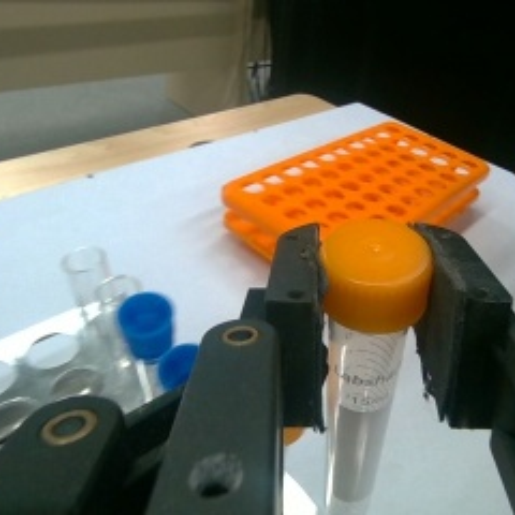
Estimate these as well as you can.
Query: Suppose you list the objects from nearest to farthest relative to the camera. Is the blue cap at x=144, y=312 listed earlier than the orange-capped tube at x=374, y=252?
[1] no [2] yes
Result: 1
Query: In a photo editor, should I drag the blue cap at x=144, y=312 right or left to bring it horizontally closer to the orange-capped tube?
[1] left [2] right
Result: 2
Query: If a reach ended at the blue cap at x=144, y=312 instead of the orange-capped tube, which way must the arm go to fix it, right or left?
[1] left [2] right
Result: 2
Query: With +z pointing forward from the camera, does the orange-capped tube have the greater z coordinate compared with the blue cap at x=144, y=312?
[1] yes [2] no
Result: 2
